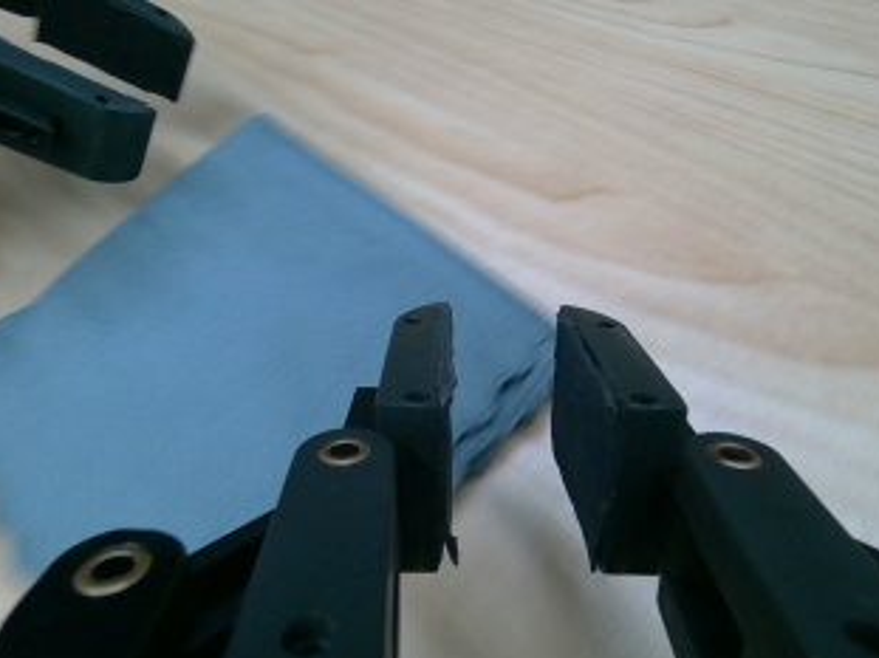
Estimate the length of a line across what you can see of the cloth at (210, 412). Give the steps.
Physical size ≈ 12.5 cm
Edge pixels: (21, 560), (433, 239)
Size in pixels = √((433 - 21)² + (560 - 239)²) = 522 px
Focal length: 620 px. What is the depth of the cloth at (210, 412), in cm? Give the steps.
Distance = focal length × physical size / size in pixels = 620 × 12.5 / 522 = 14.8 cm
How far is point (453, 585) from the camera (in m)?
0.121
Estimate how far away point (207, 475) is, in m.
0.141
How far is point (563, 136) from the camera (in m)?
0.192
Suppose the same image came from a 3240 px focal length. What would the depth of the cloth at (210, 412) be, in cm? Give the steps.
Distance = focal length × physical size / size in pixels = 3240 × 12.5 / 522 = 77.6 cm
